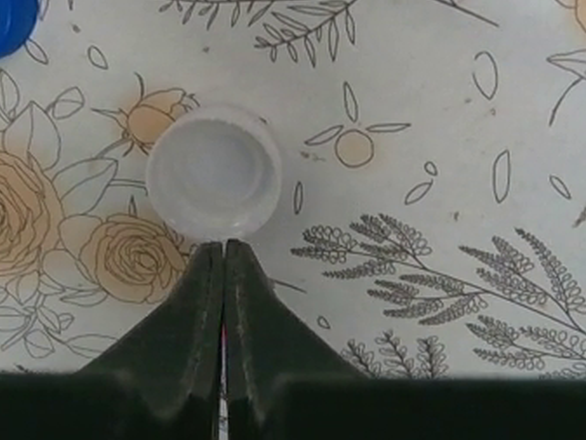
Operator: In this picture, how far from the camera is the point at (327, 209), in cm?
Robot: The depth is 17.0 cm.
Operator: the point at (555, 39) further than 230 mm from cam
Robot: Nope
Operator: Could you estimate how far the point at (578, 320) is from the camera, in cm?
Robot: Somewhere near 17.9 cm.
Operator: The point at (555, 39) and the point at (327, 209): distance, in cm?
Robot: Somewhere around 6.4 cm.
